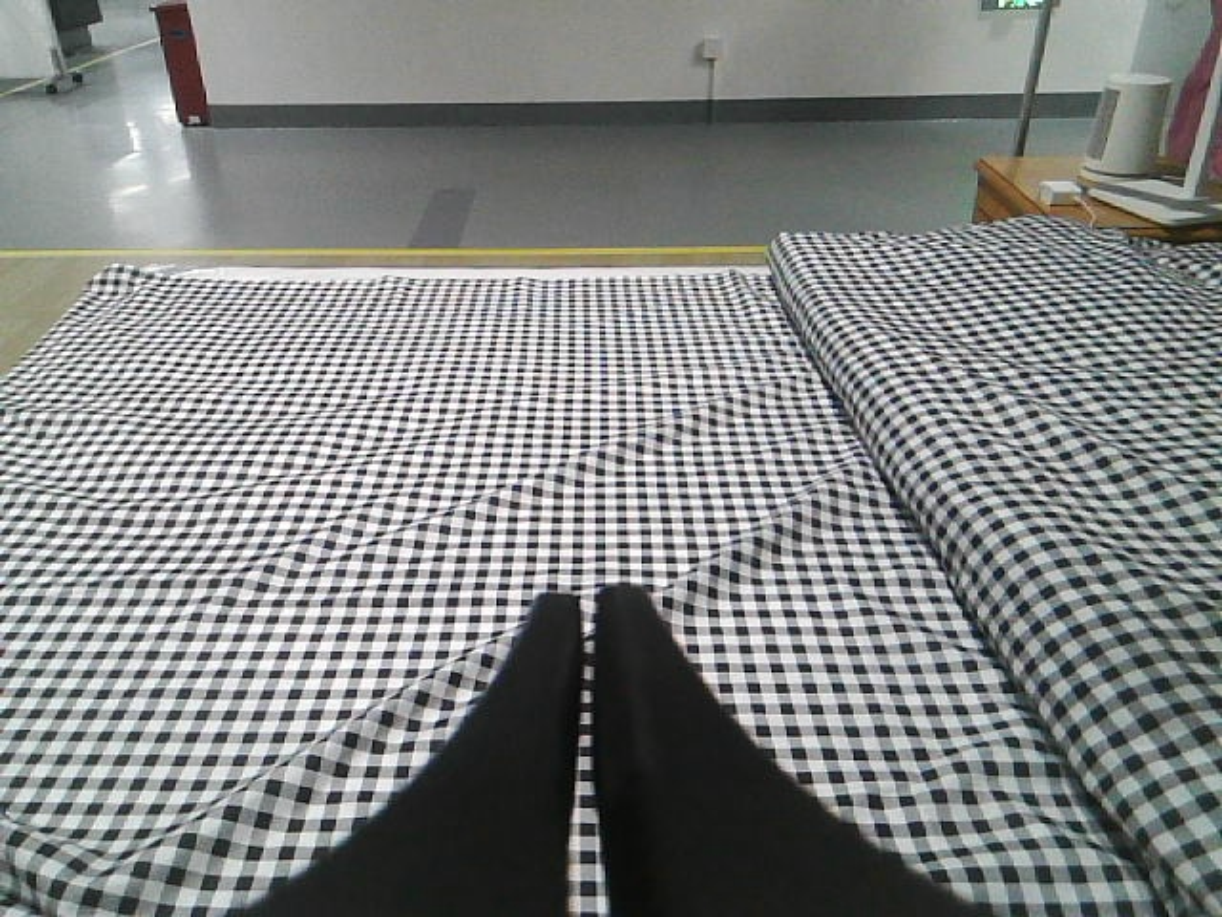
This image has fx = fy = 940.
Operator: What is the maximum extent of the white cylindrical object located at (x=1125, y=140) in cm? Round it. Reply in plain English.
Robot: From one end to the other, the white cylindrical object located at (x=1125, y=140) is roughly 18 centimetres.
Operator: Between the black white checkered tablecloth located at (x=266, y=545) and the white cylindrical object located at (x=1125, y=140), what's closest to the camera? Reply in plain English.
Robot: Between the black white checkered tablecloth located at (x=266, y=545) and the white cylindrical object located at (x=1125, y=140), the lens is nearest to the black white checkered tablecloth.
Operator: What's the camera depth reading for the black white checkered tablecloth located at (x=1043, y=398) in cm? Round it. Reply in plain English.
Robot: Measured from the camera, the black white checkered tablecloth located at (x=1043, y=398) is 93 centimetres away.
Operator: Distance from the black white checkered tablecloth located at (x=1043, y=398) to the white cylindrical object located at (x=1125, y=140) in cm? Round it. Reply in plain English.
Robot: The 3D distance between the white cylindrical object located at (x=1125, y=140) and the black white checkered tablecloth located at (x=1043, y=398) comes to 115 centimetres.
